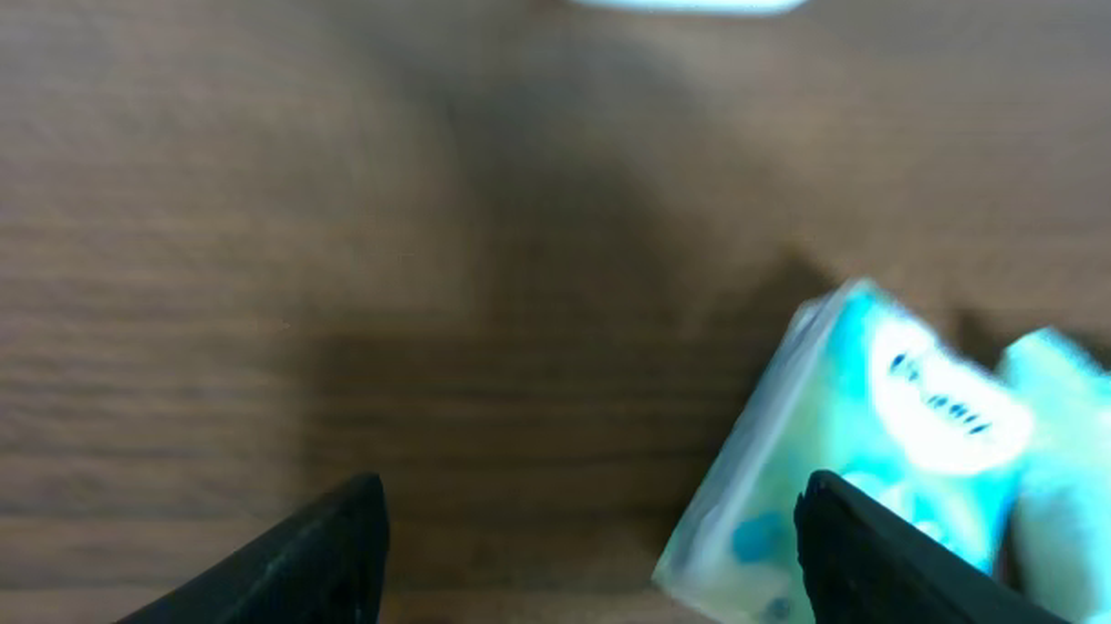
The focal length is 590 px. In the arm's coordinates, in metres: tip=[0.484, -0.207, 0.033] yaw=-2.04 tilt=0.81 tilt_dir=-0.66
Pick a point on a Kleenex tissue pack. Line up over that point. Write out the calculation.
Kleenex tissue pack: pixel (872, 407)
Going straight down, the gripper lands at: (550, 505)
Offset right in the picture ≈ 0.058 m
Offset up in the picture ≈ 0.018 m
Picture right, in the arm's axes = (cos(yaw), sin(yaw)) = (cos(-2.04), sin(-2.04)) = (-0.452, -0.892)
Picture up, in the arm's axes = (-sin(yaw), cos(yaw)) = (0.892, -0.452)
Move = offset right × picture right + offset up × picture up = 0.058 × (-0.452, -0.892) + 0.018 × (0.892, -0.452) = (-0.010, -0.060) m
Goal = tip + move = (0.484, -0.207) + (-0.010, -0.060) = (0.474, -0.267) m
Distance to move = √((-0.010)² + (-0.060)²) = 0.061 m
Lined up already (within 0.02 m)? 0.061 ≥ 0.02, so no
